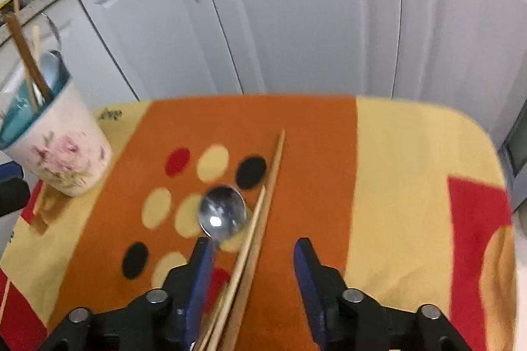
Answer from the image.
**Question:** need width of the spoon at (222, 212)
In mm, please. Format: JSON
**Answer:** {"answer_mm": 39}

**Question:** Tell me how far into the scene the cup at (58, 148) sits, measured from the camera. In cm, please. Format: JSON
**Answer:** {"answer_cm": 21.9}

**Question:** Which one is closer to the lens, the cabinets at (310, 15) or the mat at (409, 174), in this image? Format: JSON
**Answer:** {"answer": "mat"}

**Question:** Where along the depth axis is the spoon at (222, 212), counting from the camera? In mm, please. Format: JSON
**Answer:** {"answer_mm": 195}

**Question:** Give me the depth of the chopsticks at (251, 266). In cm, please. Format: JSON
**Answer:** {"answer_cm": 18.2}

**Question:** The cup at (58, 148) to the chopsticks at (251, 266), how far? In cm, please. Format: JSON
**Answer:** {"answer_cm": 21.8}

